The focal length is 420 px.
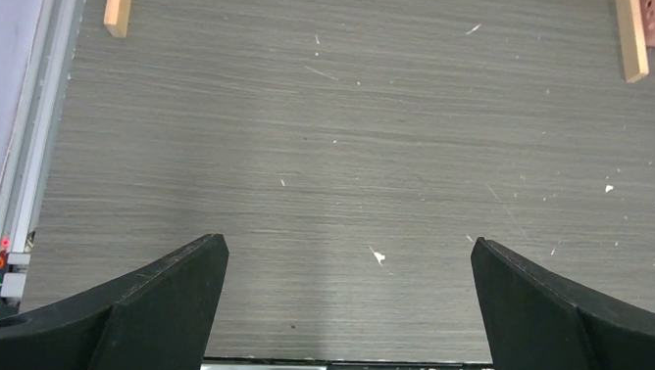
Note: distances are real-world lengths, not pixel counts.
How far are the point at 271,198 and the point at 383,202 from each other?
0.11 m

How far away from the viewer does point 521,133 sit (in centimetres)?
46.8

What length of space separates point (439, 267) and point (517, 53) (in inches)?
10.78

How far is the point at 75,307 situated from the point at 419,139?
1.328 ft

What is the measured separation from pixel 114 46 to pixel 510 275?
0.46 meters

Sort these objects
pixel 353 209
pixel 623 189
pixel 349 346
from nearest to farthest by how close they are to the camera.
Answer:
1. pixel 349 346
2. pixel 353 209
3. pixel 623 189

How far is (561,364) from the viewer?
81 mm

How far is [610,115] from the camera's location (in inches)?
19.03

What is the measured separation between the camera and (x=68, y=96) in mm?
433

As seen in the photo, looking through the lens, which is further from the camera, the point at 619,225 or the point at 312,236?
the point at 619,225

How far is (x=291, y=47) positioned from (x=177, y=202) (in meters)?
0.20

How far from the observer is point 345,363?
0.40m

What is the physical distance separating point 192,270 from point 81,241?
340 millimetres

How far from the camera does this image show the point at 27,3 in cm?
47.6

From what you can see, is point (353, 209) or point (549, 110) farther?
point (549, 110)

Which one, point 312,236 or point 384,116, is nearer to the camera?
point 312,236

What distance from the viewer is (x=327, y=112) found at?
45.3 cm

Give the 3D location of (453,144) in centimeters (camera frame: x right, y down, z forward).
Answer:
(13.8, -4.4, 45.7)

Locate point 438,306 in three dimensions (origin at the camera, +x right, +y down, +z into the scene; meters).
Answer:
(0.112, 0.122, 0.414)

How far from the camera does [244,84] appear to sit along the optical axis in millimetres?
452

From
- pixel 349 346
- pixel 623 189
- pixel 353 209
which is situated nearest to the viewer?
pixel 349 346

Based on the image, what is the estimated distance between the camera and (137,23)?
1.503 ft

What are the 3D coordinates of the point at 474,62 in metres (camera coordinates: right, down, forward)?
(0.170, -0.142, 0.483)
